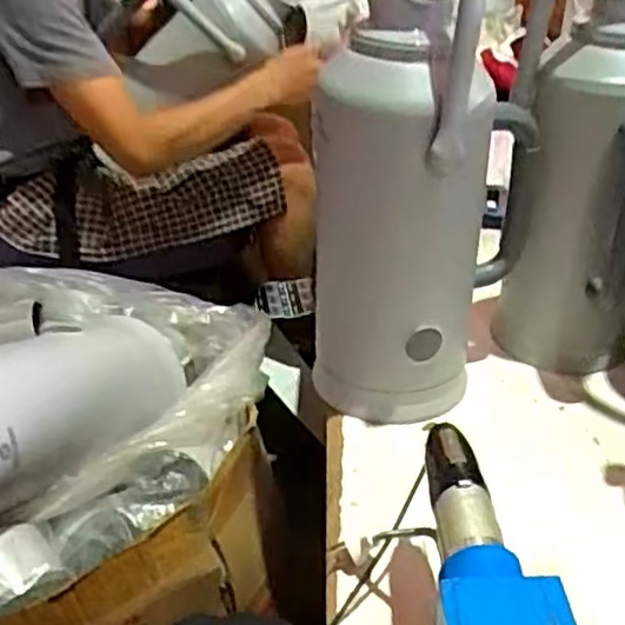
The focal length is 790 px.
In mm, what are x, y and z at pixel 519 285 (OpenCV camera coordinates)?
(229, -30, 865)

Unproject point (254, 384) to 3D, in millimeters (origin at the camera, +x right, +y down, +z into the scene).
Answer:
(-73, 95, 1043)

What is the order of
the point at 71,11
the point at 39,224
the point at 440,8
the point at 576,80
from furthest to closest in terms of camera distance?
1. the point at 39,224
2. the point at 71,11
3. the point at 576,80
4. the point at 440,8

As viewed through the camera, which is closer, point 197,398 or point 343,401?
point 343,401

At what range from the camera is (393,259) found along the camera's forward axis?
77.0 cm

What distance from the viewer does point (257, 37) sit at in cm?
138.8

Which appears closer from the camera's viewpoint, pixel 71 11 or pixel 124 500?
pixel 124 500

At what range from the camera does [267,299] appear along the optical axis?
1418mm

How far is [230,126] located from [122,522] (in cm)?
67.9

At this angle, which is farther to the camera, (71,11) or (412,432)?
(71,11)

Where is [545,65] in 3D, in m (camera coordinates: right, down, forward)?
(0.221, -0.230, 0.760)

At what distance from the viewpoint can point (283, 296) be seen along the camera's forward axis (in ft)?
4.591

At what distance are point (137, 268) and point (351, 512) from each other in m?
0.761

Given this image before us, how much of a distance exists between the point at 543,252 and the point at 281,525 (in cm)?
64.5

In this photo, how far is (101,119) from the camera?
48.81 inches

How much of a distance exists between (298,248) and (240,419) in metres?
0.447

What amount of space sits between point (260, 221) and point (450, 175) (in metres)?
0.736

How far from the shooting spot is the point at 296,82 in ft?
4.182

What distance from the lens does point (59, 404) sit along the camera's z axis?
0.906 m

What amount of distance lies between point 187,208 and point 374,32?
0.740 meters

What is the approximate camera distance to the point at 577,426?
2.626ft

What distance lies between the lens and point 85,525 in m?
0.834

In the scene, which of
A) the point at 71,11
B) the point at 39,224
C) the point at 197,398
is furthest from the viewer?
the point at 39,224
